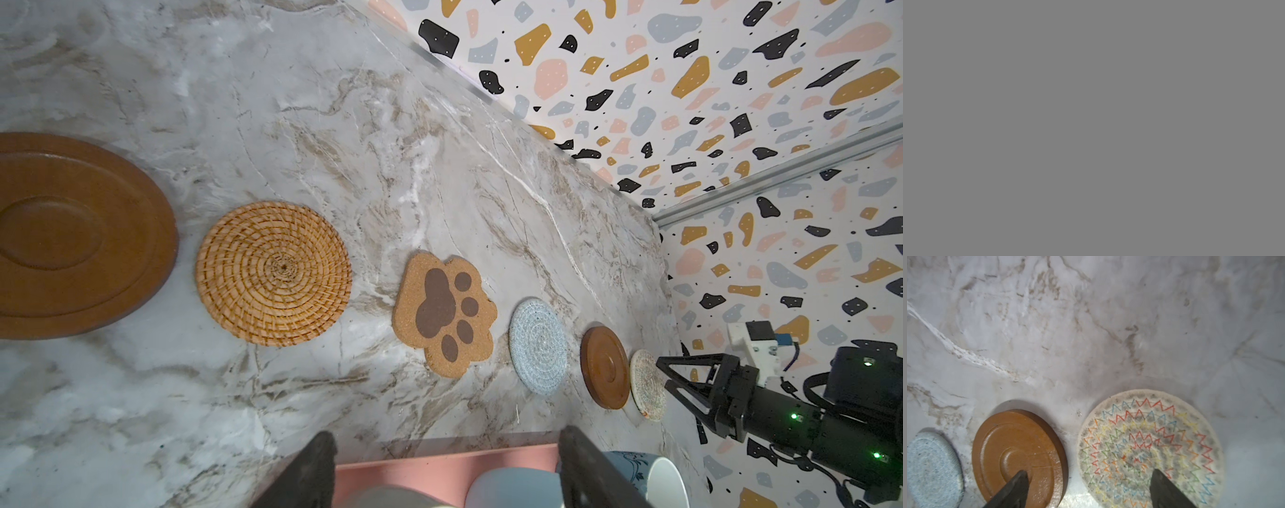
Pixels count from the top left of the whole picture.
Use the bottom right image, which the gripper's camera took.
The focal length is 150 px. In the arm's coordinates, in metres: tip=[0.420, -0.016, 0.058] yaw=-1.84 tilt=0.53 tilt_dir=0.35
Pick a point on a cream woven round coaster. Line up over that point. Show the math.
Cream woven round coaster: pixel (1151, 449)
Where the gripper would land: (1101, 452)
Error right in the image: about 0.039 m
Error up in the image: about 0.008 m
Image right, in the arm's axes = (cos(yaw), sin(yaw)) = (cos(-1.84), sin(-1.84)) = (-0.266, -0.964)
Image up, in the arm's axes = (-sin(yaw), cos(yaw)) = (0.964, -0.266)
Move = error right * image right + error up * image up = 0.039 * (-0.266, -0.964) + 0.008 * (0.964, -0.266) = (-0.003, -0.040) m
Goal = tip + move = (0.420, -0.016) + (-0.003, -0.040) = (0.417, -0.056) m
Distance to move = sqrt((-0.003)^2 + (-0.040)^2) = 0.040 m
Lined up before moving (within 0.02 m)? 0.040 >= 0.02, so no
